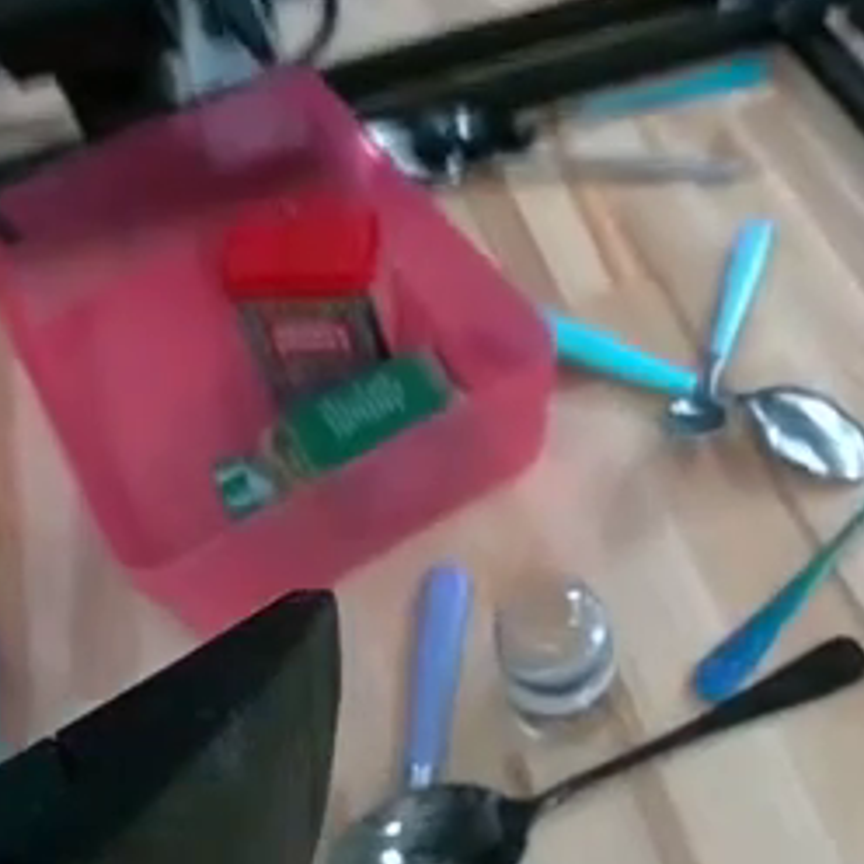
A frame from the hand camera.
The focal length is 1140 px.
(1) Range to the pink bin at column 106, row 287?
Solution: The depth is 58.2 centimetres.
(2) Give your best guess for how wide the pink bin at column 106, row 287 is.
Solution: 19.9 centimetres or so.
